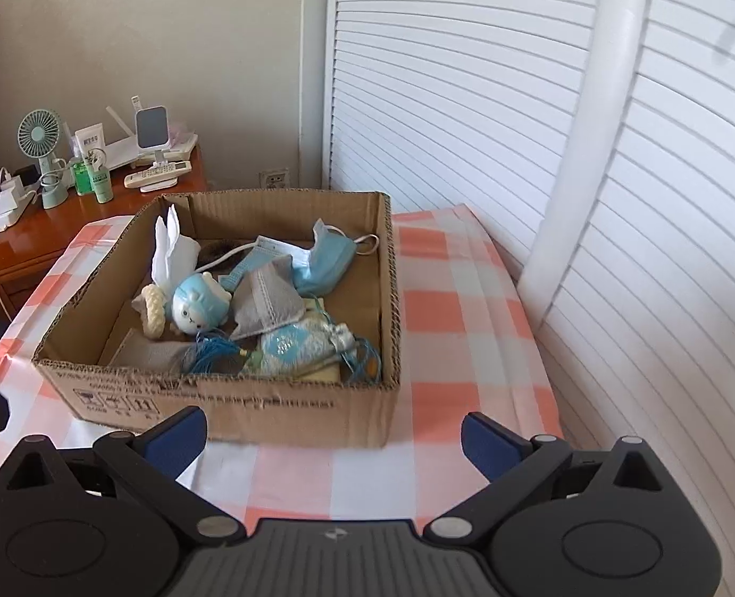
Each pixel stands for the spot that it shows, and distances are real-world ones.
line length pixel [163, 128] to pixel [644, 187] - 76.0 cm.
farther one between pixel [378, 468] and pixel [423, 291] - Pixel [423, 291].
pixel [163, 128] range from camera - 63.9 cm.
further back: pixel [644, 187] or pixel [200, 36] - Pixel [200, 36].
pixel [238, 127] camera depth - 92.7 cm.
